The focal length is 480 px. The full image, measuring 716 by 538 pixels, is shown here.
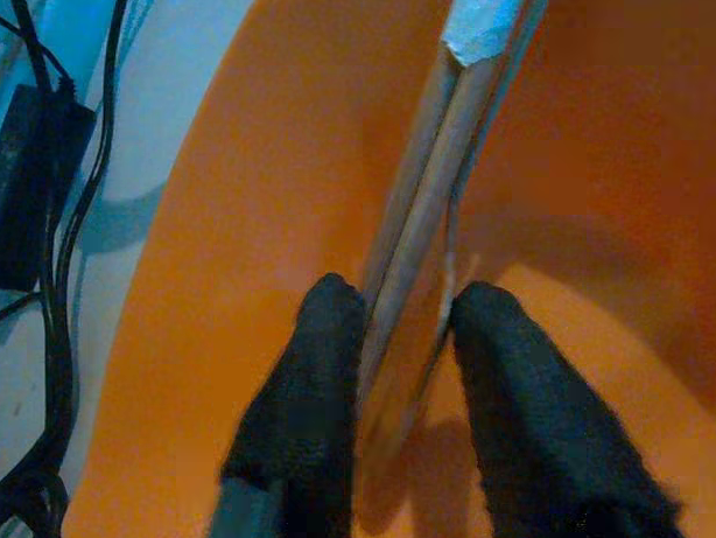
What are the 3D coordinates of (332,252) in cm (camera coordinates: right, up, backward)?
(-0.8, 0.5, -14.4)

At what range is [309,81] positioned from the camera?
0.401 ft

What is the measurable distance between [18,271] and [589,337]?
33.2 cm

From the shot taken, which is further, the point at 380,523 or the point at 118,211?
the point at 118,211

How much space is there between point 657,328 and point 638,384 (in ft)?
0.049

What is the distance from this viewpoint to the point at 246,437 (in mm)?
61

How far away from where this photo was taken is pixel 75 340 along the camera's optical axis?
275mm

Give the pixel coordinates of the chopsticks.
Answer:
(439, 188)

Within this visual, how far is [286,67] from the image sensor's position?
0.398 ft

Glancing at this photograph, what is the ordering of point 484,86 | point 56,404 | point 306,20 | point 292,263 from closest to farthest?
point 484,86, point 306,20, point 292,263, point 56,404

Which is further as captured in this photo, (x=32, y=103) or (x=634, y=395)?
(x=32, y=103)

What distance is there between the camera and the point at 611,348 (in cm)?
12.1

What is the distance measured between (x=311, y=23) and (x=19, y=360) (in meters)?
0.303

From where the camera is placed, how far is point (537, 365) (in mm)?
68

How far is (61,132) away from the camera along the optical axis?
0.305m

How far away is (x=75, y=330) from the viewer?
0.277m

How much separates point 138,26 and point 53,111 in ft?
0.254

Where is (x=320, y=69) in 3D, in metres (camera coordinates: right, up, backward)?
(-0.010, 0.051, -0.120)
